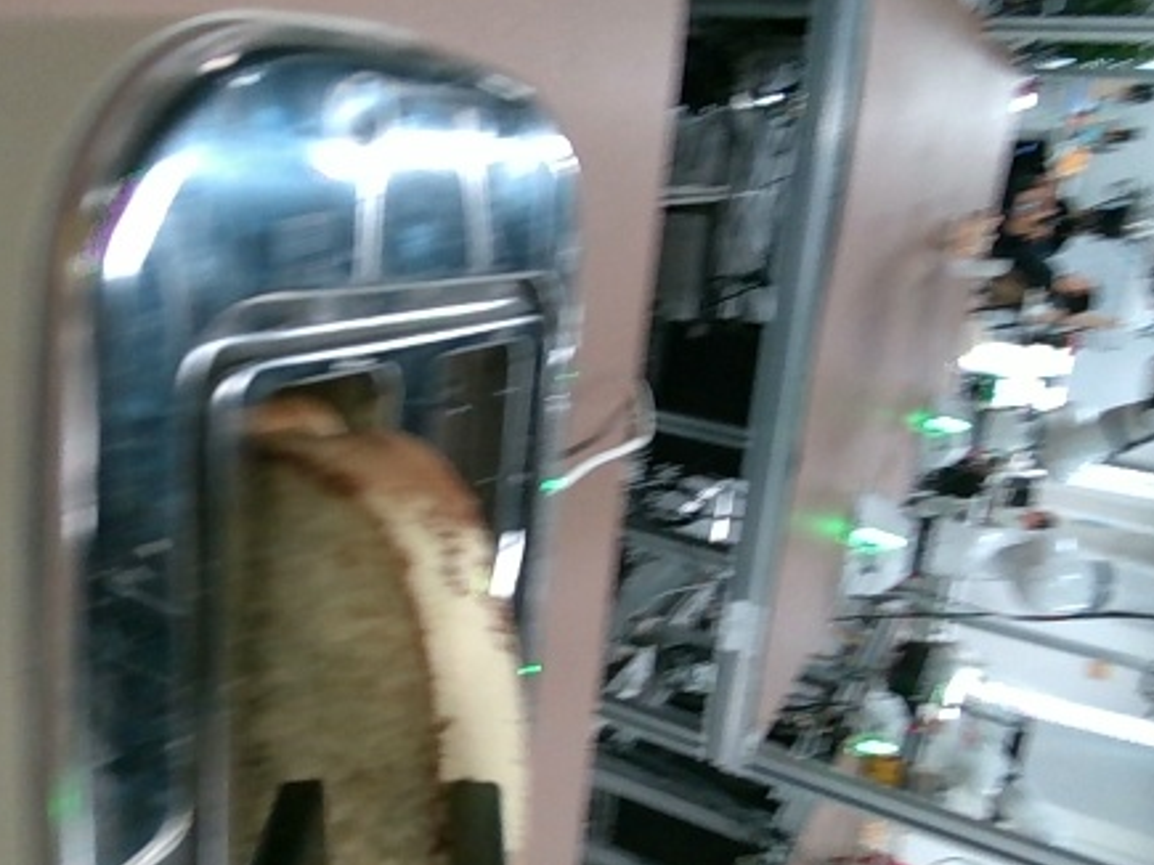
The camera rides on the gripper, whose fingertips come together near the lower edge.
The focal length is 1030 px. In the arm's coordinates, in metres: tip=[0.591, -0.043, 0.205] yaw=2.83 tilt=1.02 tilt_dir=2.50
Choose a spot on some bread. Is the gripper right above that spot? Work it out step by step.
Bread: at (372, 683)
Spot straight below the gripper: (389, 837)
Error right in the image ≈ 0.008 m
Error up in the image ≈ 0.022 m
Image right, in the arm's axes = (cos(yaw), sin(yaw)) = (cos(2.83), sin(2.83)) = (-0.952, 0.307)
Image up, in the arm's axes = (-sin(yaw), cos(yaw)) = (-0.307, -0.952)
Move = error right × image right + error up × image up = 0.008 × (-0.952, 0.307) + 0.022 × (-0.307, -0.952) = (-0.014, -0.018) m
New position = tip + move = (0.591, -0.043) + (-0.014, -0.018) = (0.577, -0.061) m
Length of the move = √((-0.014)² + (-0.018)²) = 0.023 m
Lined up (within 0.02 m)? 0.023 ≥ 0.02, so no
